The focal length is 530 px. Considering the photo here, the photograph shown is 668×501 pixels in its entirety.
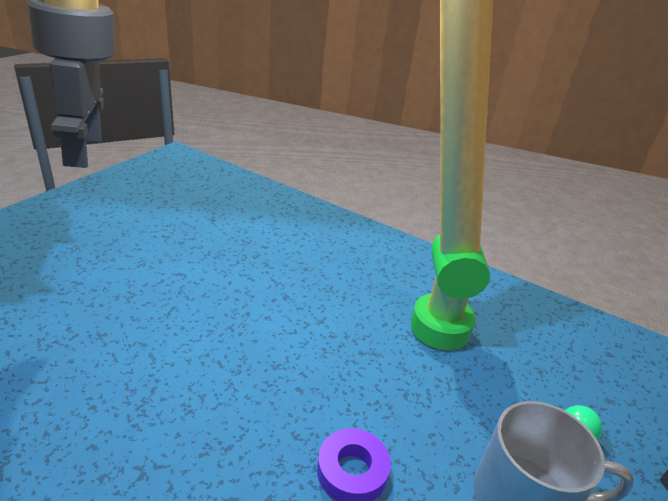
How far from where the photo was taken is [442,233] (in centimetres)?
58.3

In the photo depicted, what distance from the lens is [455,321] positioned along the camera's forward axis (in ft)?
2.089

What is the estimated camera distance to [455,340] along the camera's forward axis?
2.073 feet

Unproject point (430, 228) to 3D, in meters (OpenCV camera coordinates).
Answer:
(0.478, -0.110, 2.612)

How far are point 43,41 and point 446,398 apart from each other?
20.87 inches

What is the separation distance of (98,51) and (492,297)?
56.6 cm

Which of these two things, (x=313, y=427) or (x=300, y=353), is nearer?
(x=313, y=427)

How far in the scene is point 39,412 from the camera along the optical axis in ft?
1.699

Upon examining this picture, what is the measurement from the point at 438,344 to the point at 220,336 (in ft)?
0.858

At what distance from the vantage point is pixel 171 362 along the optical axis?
0.586 meters

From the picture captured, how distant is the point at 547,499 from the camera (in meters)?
0.420

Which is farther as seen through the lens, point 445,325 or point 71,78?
point 445,325

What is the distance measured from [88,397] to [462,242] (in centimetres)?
42.2

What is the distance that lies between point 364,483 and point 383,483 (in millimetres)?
18

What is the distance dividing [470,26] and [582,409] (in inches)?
15.32

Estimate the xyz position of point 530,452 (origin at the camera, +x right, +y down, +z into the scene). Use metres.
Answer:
(0.193, 0.199, 0.517)

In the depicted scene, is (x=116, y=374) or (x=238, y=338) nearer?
(x=116, y=374)

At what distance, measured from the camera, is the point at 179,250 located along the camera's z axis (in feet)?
2.493

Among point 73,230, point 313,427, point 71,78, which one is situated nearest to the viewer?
point 71,78

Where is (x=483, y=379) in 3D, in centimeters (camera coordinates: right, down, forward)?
(17.4, 15.0, 61.2)

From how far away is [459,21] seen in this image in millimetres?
447

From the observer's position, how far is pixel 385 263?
78.3 cm

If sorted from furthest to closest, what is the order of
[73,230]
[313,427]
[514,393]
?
[73,230] > [514,393] > [313,427]
